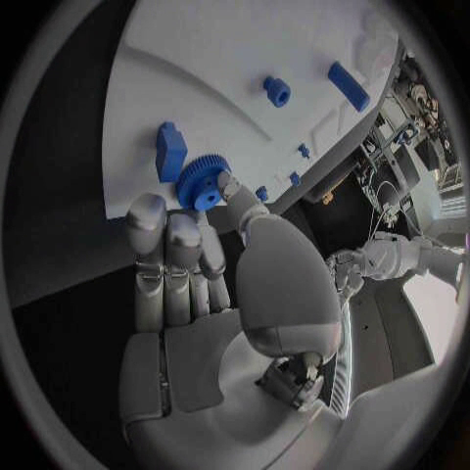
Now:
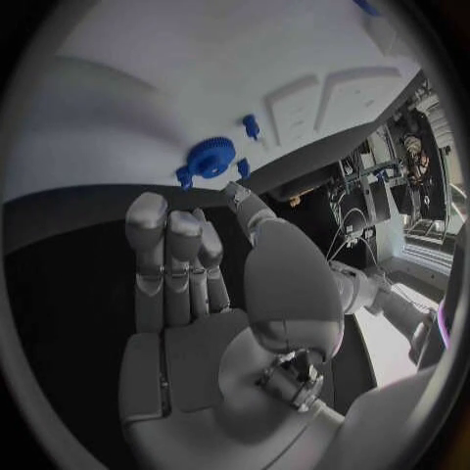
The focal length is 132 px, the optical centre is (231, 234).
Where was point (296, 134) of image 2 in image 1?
[325, 145]
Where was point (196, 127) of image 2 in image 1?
[275, 160]
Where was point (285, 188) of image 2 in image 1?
[317, 189]
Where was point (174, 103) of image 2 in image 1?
[270, 149]
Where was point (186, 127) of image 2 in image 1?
[271, 161]
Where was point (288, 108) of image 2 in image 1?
[321, 134]
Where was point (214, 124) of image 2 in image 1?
[283, 156]
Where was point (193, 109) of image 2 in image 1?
[277, 151]
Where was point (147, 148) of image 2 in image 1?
[248, 177]
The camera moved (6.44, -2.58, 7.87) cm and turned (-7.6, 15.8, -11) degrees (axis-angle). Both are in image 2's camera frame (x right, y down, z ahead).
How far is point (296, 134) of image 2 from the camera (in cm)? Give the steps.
Same point in image 1: (325, 145)
Lens distortion: too large to triangulate
Estimated depth ≈ 15.4 cm
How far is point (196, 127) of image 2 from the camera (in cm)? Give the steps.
Same point in image 1: (275, 160)
Lens distortion: too large to triangulate
Estimated depth ≈ 10.0 cm
